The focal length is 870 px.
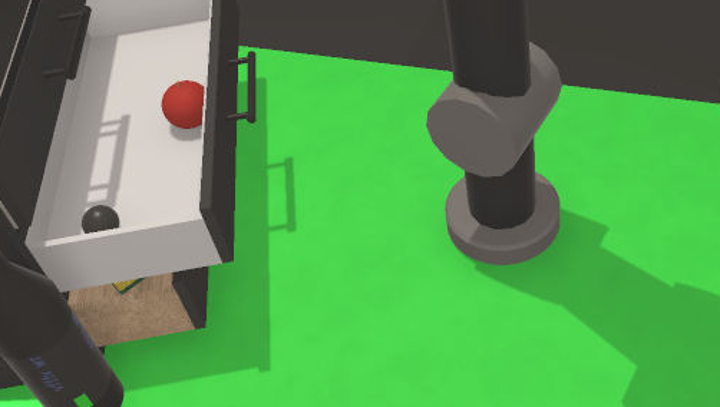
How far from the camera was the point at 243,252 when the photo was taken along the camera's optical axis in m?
1.13

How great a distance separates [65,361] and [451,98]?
0.47 metres

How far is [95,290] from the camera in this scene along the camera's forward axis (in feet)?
3.63

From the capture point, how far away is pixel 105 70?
1231 mm

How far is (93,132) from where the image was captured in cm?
114.4

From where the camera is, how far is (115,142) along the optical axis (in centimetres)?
112.4

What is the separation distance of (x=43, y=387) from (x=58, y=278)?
11.2cm

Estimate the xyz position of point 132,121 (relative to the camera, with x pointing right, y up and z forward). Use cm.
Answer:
(-29.1, 10.7, 114.8)

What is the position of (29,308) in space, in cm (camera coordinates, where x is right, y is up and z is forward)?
(-30.9, -9.8, 85.6)

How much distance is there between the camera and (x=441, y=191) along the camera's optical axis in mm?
1145

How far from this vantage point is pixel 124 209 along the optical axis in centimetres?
104.0

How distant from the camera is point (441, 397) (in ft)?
3.10

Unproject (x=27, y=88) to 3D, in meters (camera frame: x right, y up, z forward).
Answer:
(-0.345, 0.121, 0.938)

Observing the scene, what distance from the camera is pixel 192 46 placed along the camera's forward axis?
1.24 m
